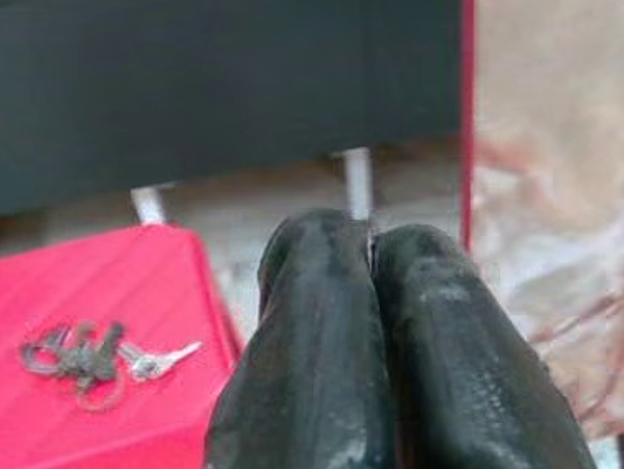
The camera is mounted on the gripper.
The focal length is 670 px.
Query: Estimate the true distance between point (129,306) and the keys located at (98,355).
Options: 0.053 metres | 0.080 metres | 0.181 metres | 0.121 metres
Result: 0.080 metres
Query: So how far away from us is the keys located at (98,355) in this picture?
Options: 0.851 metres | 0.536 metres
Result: 0.536 metres
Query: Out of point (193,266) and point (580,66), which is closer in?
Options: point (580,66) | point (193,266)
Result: point (580,66)
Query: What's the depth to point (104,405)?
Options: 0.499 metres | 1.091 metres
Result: 0.499 metres
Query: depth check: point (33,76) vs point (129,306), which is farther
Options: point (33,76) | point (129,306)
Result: point (33,76)
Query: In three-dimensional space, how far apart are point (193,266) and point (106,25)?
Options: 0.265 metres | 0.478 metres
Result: 0.478 metres
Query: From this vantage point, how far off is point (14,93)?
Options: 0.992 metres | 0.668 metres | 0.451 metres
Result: 0.992 metres
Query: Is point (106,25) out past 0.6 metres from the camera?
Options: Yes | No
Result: Yes
